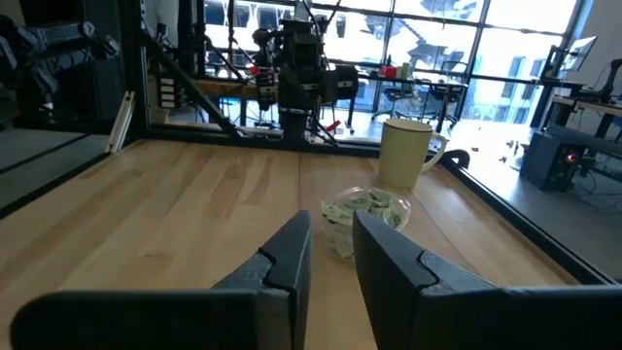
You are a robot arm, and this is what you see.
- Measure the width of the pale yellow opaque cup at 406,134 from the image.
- Around 11.8 cm across.
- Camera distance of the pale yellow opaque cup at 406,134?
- Looks like 56.6 cm.
